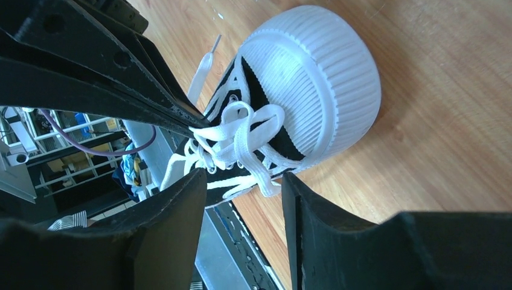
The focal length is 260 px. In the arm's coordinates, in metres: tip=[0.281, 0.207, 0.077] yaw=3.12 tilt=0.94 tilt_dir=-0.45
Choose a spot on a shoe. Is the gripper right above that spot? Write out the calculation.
Shoe: pixel (292, 108)
Going straight down, the gripper lands at: (267, 163)
Offset right in the image ≈ 0.014 m
Offset up in the image ≈ 0.039 m
Image right, in the arm's axes = (cos(yaw), sin(yaw)) = (cos(3.12), sin(3.12)) = (-1.000, 0.022)
Image up, in the arm's axes = (-sin(yaw), cos(yaw)) = (-0.022, -1.000)
Move = offset right × image right + offset up × image up = 0.014 × (-1.000, 0.022) + 0.039 × (-0.022, -1.000) = (-0.015, -0.039) m
New position = tip + move = (0.281, 0.207) + (-0.015, -0.039) = (0.266, 0.168) m
Length of the move = √((-0.015)² + (-0.039)²) = 0.042 m
Lined up (within 0.02 m)? 0.042 ≥ 0.02, so no
